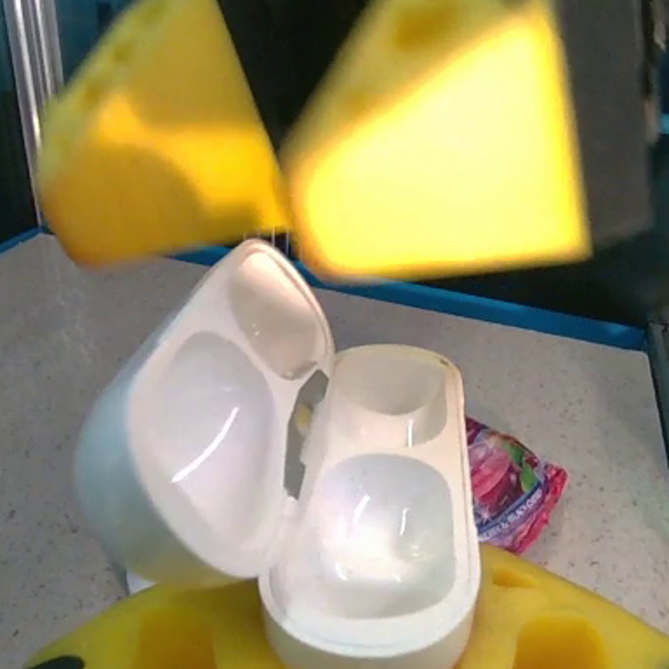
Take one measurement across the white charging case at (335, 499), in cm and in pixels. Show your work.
Physical size ≈ 3.7 cm
Edge pixels: (137, 355), (474, 601)
Apparent size = √((474 - 137)² + (601 - 355)²) = 417 px
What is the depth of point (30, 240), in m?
0.792
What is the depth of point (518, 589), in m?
0.072
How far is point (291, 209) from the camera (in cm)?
8.1
